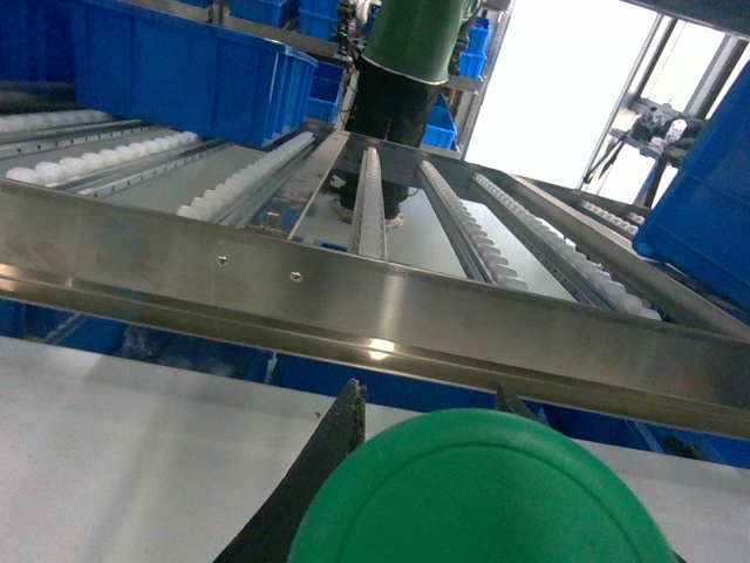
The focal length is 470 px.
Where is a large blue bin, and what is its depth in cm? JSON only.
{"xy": [149, 65], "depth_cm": 75.2}
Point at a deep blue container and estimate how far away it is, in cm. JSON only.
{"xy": [35, 26], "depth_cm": 74.6}
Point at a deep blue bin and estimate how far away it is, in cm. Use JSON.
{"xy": [696, 231], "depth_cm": 55.6}
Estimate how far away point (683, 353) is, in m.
0.39
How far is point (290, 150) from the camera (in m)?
0.86
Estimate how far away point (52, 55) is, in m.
0.78
